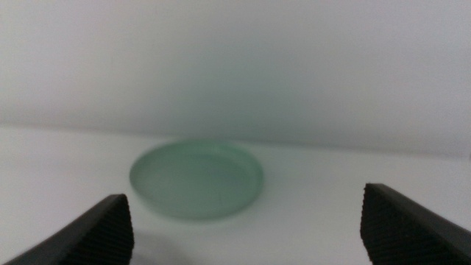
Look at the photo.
Query: find the forward offset of the green bowl located at (197,179) from the fingertips along the gripper's axis
[inches]
Result: ~13.1 inches
Query: What is the lateral distance, with direction, from the gripper tips to the green bowl located at (197,179), in inches?
Result: 2.4 inches to the left
